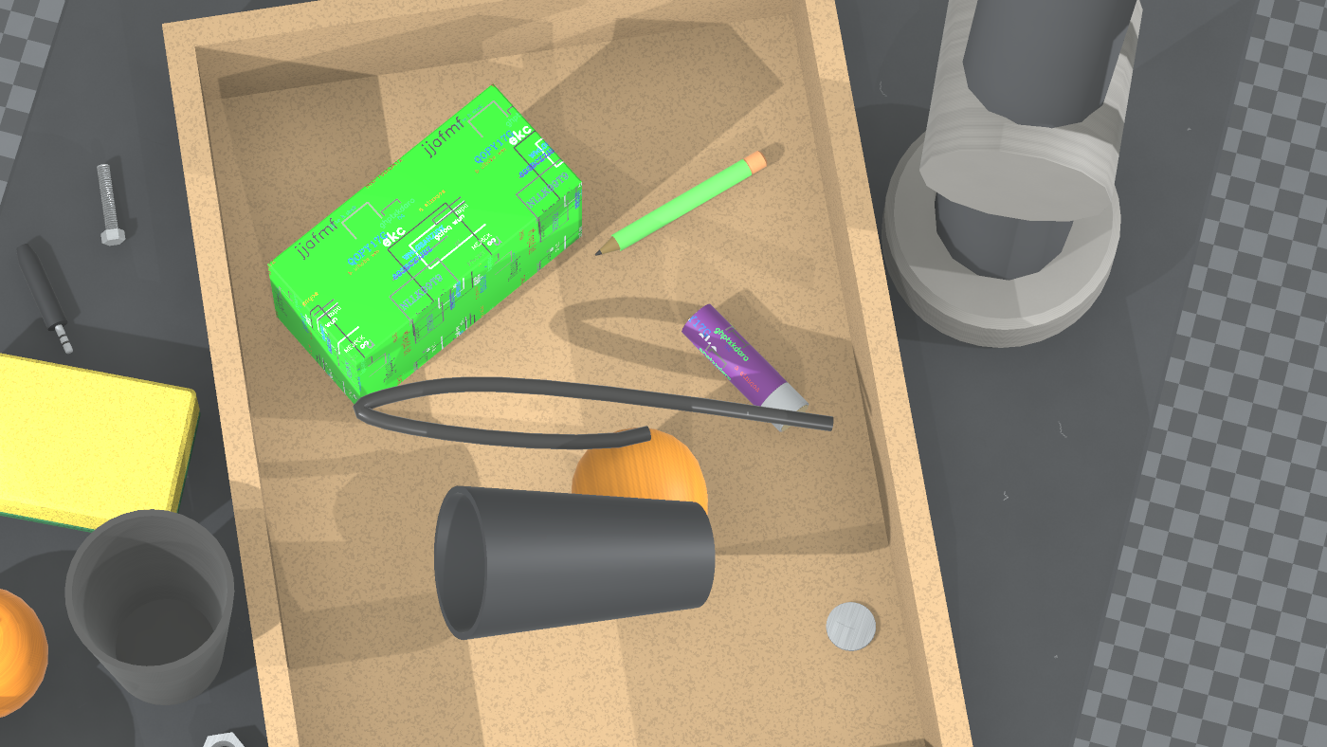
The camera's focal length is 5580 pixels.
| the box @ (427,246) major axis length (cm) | 14 |
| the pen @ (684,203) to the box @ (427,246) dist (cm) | 14 |
